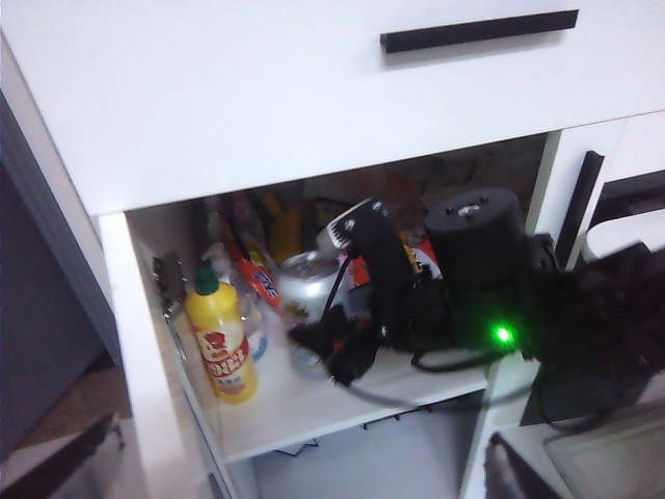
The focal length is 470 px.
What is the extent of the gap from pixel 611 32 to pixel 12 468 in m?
1.467

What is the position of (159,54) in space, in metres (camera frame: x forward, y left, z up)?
(0.297, 0.114, 0.123)

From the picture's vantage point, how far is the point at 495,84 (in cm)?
37.3

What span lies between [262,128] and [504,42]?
0.191m

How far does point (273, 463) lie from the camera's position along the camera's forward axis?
102.6 cm

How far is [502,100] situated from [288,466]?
0.899m

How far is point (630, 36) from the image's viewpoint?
1.246ft

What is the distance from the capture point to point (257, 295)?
75.6 cm

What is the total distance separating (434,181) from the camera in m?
0.986

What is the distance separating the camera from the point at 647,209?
51.5 cm

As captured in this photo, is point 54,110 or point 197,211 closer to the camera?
point 54,110

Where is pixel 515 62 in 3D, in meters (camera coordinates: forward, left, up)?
(0.367, -0.135, 0.145)

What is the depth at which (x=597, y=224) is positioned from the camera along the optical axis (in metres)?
0.509

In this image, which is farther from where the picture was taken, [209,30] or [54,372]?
[54,372]

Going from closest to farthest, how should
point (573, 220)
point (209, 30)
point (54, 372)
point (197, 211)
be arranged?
point (209, 30) → point (573, 220) → point (197, 211) → point (54, 372)

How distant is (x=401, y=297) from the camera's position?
36.9 centimetres

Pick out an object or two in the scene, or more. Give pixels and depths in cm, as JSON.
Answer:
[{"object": "can", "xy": [306, 276], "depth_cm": 40.7}]

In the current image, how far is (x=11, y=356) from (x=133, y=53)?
1.081 m
